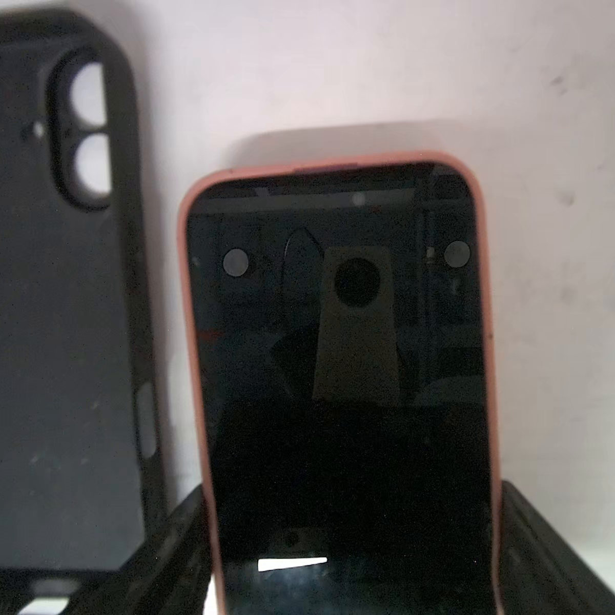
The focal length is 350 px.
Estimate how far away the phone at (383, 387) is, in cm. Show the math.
True size ≈ 6.8 cm
Endpoints: (195, 403), (493, 379)
Size in the image = √((493 - 195)² + (403 - 379)²) = 299 px
Depth = focal length × true size / size in the image = 350 × 6.8 / 299 = 8.0 cm
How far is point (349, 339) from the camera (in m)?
0.078
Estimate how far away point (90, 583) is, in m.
0.093
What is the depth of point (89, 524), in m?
0.091
